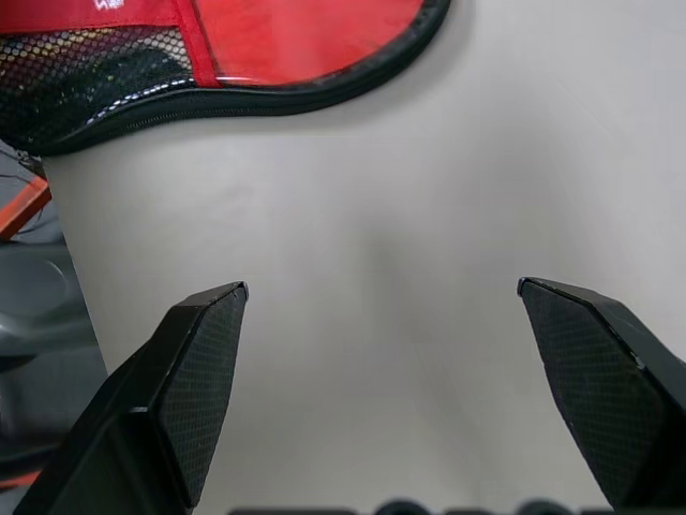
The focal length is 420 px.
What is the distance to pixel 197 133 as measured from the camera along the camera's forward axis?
0.20m

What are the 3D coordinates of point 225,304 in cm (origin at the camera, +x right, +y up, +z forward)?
(-2.3, -1.0, 8.8)

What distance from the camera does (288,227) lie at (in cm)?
19.8

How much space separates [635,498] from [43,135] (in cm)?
24.0

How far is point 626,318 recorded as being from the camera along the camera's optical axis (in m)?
0.07

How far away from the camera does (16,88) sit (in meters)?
0.19

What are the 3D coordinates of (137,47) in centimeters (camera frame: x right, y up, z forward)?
(-9.3, 9.8, 19.6)

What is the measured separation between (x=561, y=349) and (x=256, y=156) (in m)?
0.16

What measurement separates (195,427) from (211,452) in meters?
0.01

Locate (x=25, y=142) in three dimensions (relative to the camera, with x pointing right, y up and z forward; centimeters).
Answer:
(-14.3, 5.3, 19.1)

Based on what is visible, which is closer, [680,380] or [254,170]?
[680,380]

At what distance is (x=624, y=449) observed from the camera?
0.220ft

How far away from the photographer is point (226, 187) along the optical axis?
0.656ft

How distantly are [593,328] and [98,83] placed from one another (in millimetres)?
217

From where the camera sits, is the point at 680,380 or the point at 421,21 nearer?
the point at 680,380

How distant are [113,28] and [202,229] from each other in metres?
0.10

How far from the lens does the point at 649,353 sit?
0.07 m

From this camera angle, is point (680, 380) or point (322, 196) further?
point (322, 196)

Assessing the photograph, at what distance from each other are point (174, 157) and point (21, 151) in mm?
70

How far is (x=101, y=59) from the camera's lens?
19.4 cm

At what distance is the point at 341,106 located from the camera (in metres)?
0.21
